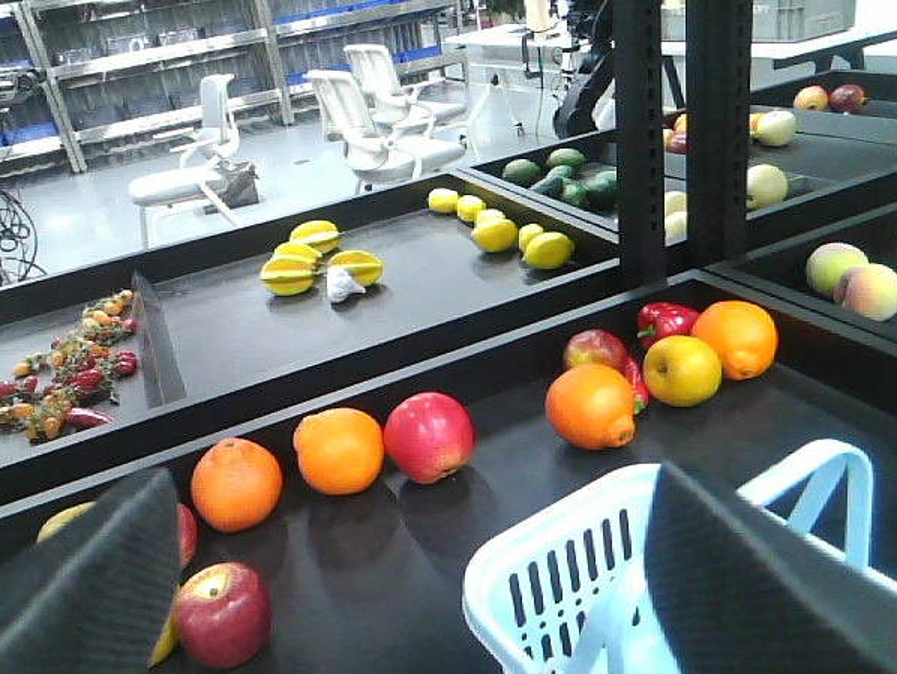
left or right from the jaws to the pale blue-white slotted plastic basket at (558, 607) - Right.
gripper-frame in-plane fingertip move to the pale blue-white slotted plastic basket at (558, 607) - Right by 10.3cm, down by 30.2cm.
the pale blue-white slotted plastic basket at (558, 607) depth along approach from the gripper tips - 31.0cm.
